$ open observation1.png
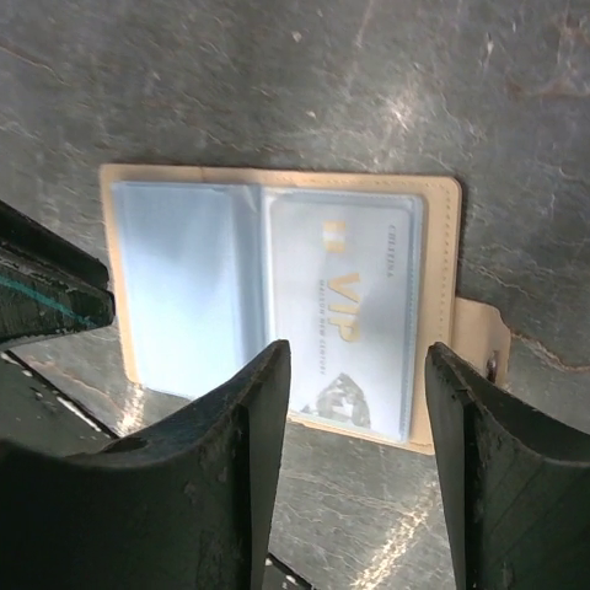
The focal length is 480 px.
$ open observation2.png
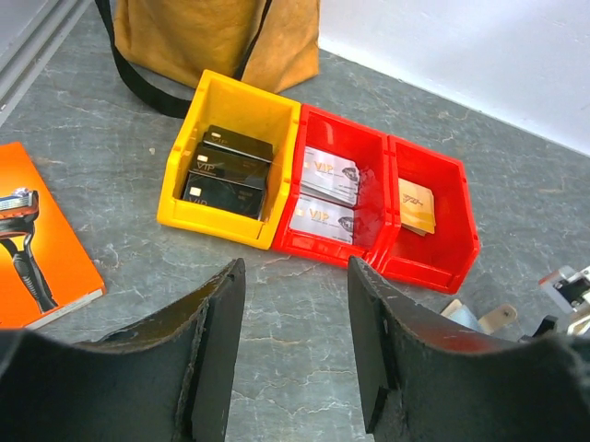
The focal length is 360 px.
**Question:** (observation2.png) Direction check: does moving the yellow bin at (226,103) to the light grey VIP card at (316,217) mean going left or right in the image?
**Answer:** Right

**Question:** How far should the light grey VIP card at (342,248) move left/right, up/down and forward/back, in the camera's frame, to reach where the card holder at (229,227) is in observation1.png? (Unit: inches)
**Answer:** 1.7 inches to the left / 0.4 inches up / 0.6 inches forward

